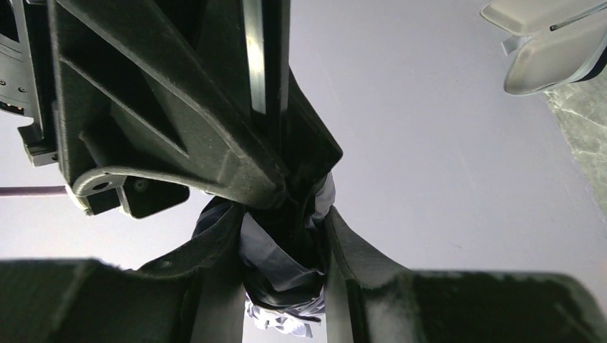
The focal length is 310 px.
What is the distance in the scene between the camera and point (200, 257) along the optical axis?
8.1 cm

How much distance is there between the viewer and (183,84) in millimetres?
83

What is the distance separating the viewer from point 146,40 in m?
0.08

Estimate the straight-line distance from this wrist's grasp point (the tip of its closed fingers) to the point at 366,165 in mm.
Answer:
425

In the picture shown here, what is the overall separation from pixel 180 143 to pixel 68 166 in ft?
0.20

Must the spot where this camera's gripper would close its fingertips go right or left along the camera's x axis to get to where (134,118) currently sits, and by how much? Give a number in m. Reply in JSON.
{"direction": "left", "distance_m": 0.053}

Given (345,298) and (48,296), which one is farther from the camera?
(345,298)

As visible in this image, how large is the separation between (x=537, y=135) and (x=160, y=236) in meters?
0.65

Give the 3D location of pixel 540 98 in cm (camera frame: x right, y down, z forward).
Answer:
(37.8, -12.0, 48.5)

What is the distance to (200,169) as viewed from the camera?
9.7 centimetres

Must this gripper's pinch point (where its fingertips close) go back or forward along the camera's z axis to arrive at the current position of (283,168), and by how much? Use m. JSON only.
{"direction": "back", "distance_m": 0.063}

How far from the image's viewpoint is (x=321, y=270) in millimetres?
117

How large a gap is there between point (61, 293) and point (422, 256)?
57.2cm

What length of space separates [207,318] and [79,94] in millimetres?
89

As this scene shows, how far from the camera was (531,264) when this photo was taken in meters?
0.50

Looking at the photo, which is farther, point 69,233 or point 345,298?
point 69,233

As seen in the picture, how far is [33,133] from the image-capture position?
0.441ft

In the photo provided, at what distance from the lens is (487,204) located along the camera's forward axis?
511 millimetres

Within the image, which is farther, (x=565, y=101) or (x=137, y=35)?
(x=565, y=101)

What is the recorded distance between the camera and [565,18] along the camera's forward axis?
371 mm

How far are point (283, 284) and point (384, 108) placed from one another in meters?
0.48

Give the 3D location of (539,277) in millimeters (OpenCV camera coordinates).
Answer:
(26, 11, 33)

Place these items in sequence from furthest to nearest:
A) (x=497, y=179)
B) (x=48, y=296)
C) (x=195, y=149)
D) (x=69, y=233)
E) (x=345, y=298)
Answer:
(x=69, y=233) > (x=497, y=179) > (x=195, y=149) > (x=345, y=298) > (x=48, y=296)

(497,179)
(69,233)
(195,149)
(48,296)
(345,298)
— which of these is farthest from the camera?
(69,233)

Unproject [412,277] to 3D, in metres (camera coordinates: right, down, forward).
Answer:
(0.013, 0.012, 0.036)

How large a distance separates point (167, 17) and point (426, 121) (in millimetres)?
512

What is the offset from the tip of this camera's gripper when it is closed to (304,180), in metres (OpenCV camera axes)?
(0.007, -0.015, -0.033)
